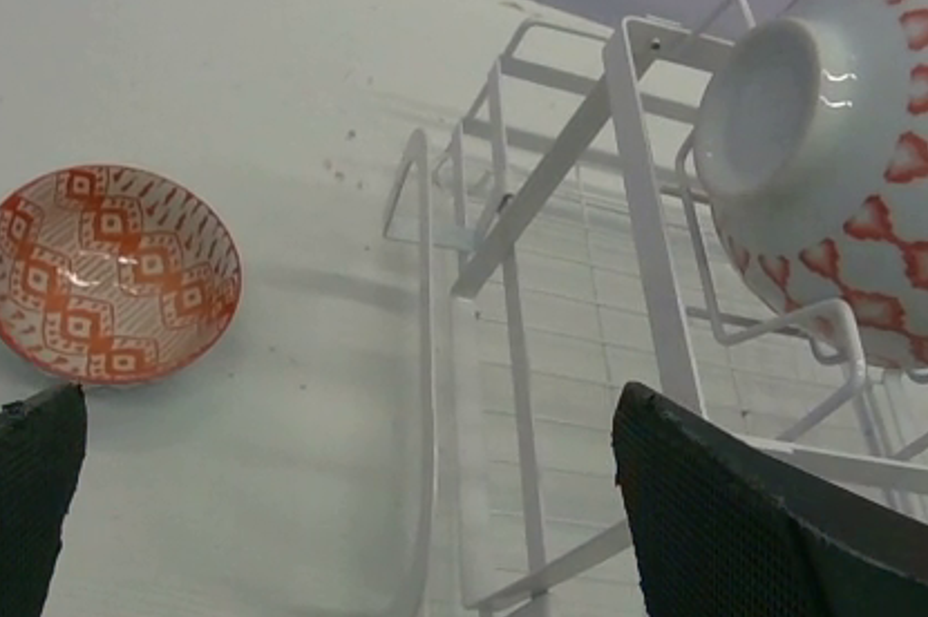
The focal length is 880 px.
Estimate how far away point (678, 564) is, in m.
0.119
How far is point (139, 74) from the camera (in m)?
0.533
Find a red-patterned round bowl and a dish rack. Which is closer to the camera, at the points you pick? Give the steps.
Red-patterned round bowl: at (108, 271), depth: about 44.2 cm
Dish rack: at (575, 278), depth: about 55.8 cm
Depths: 44.2 < 55.8
Answer: red-patterned round bowl
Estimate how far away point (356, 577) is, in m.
0.413
